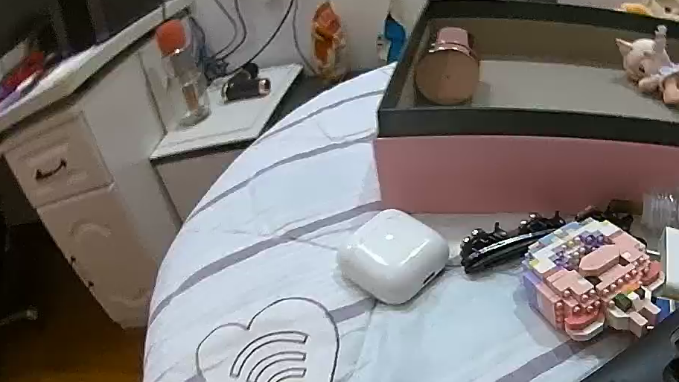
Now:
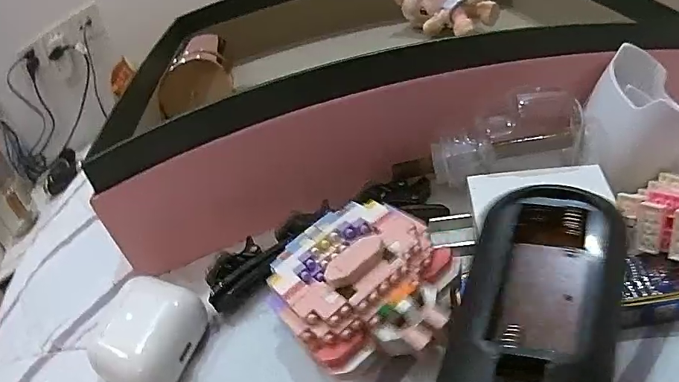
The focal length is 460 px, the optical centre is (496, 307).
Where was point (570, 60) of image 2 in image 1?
out of view
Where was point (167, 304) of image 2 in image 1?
[423, 239]
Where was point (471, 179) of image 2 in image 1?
[668, 230]
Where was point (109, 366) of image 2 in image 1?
[362, 267]
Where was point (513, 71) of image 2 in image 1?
out of view
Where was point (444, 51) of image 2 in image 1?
[672, 130]
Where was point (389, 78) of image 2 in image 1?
[629, 137]
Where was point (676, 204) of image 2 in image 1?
out of view
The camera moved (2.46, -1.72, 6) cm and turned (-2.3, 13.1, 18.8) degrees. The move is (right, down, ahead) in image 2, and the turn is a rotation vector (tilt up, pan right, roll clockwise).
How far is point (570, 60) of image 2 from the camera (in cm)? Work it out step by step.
Same point in image 1: out of view, so can't triangulate
Depth ≈ 16.7 cm
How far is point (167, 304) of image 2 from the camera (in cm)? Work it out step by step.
Same point in image 1: (423, 239)
Lens distortion: too large to triangulate
Depth ≈ 12.3 cm
